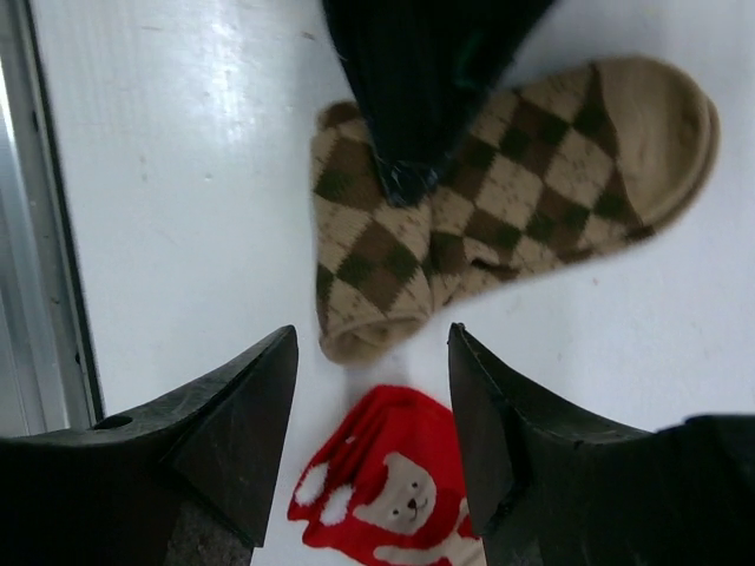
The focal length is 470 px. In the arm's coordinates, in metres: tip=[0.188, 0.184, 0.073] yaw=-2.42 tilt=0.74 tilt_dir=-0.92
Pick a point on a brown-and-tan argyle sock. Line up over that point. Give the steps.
Brown-and-tan argyle sock: pixel (583, 159)
Going straight down, the gripper lands at: (369, 324)
Gap right in the picture ≈ 0.094 m
Gap up in the picture ≈ 0.063 m
Picture right, in the arm's axes = (cos(yaw), sin(yaw)) = (cos(-2.42), sin(-2.42)) = (-0.751, -0.661)
Picture up, in the arm's axes = (-sin(yaw), cos(yaw)) = (0.661, -0.751)
Move = gap right × picture right + gap up × picture up = 0.094 × (-0.751, -0.661) + 0.063 × (0.661, -0.751) = (-0.029, -0.109) m
Target = tip + move = (0.188, 0.184) + (-0.029, -0.109) = (0.159, 0.075) m
Distance to move = √((-0.029)² + (-0.109)²) = 0.113 m
Lined up before moving (within 0.02 m)? 0.113 ≥ 0.02, so no
